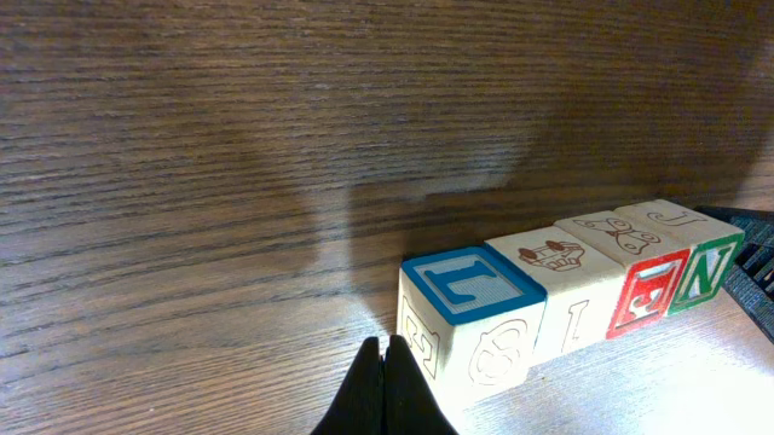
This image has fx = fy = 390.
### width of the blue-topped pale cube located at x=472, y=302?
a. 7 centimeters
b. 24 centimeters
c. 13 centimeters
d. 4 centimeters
d

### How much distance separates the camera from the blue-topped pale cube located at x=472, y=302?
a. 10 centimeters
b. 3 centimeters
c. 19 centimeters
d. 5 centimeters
a

